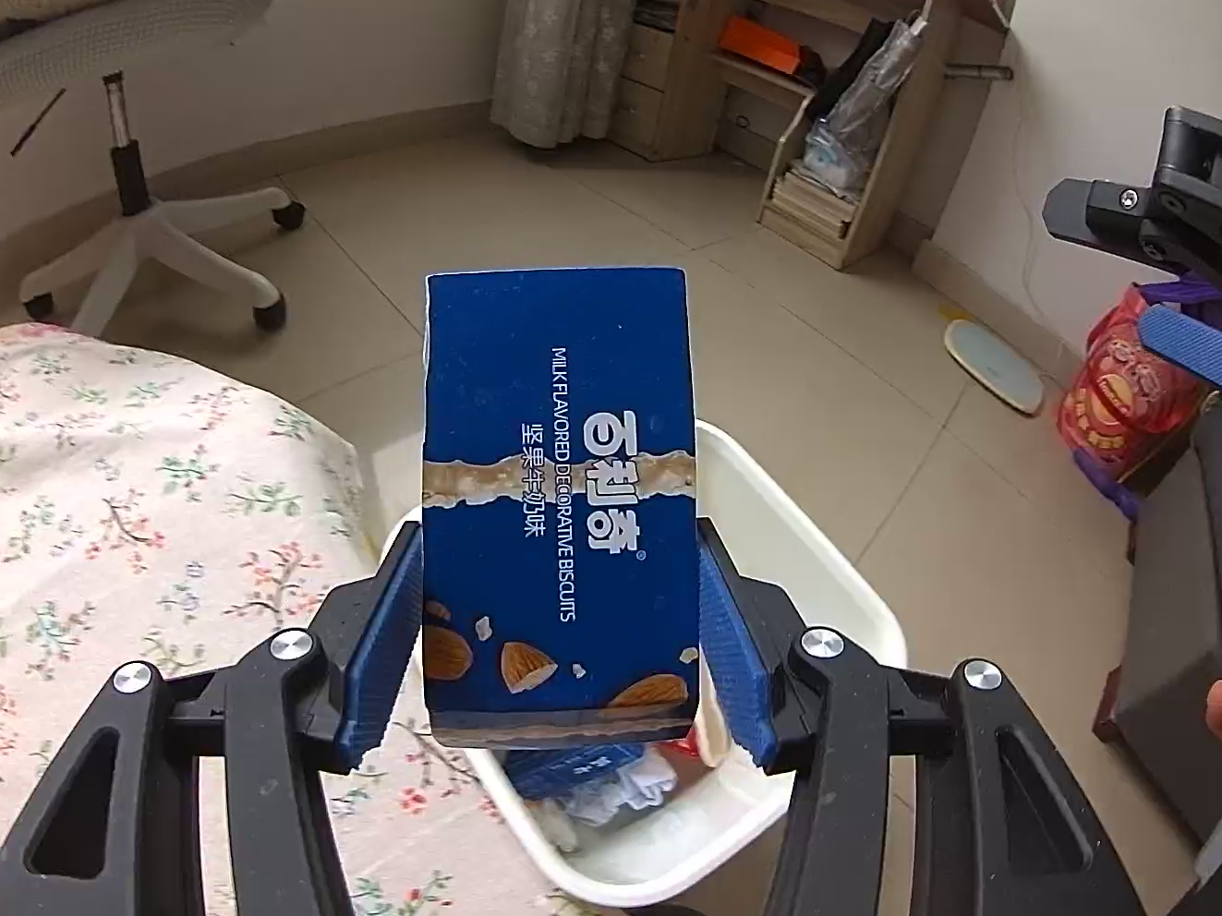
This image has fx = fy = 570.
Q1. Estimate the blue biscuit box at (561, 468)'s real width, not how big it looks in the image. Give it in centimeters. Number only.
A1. 5

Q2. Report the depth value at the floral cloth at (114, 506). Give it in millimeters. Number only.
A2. 247

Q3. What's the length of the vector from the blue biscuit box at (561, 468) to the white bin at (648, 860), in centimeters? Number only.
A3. 40

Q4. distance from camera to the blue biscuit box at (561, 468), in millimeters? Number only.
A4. 107

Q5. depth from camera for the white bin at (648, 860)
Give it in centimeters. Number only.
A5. 32

